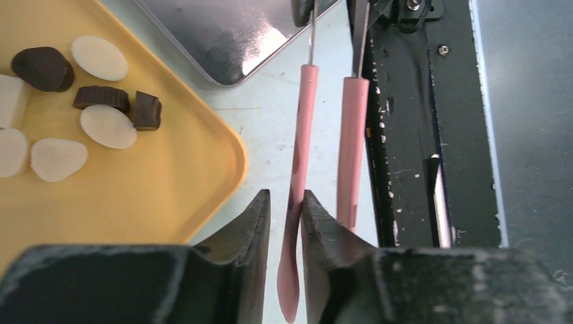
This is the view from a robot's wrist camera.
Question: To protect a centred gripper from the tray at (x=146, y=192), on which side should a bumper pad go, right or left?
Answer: left

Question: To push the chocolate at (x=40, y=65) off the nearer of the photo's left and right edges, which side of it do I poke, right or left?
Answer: right

